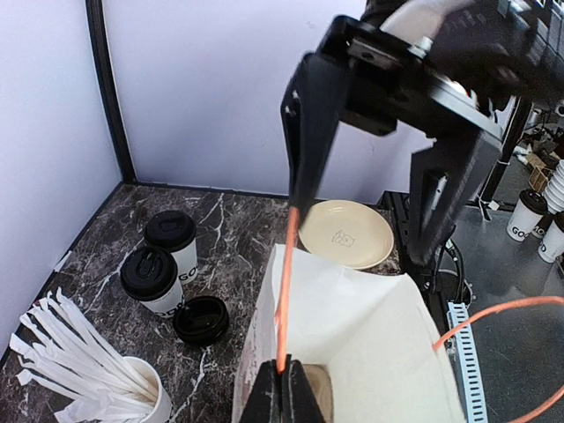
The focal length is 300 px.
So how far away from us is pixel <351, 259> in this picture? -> 22.5 inches.
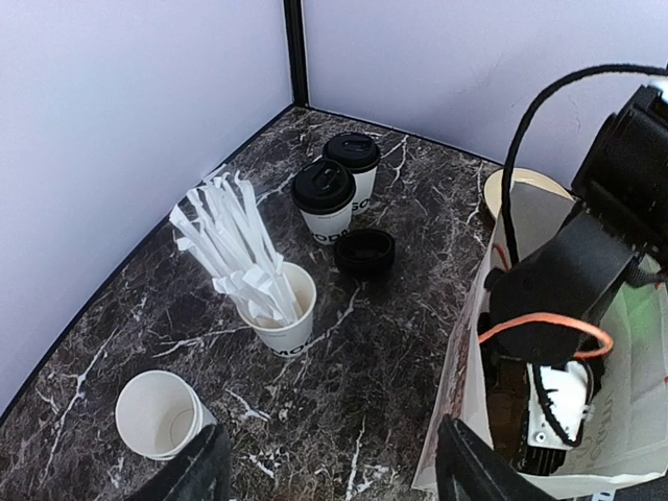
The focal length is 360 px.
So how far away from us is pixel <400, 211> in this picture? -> 23.7 inches.
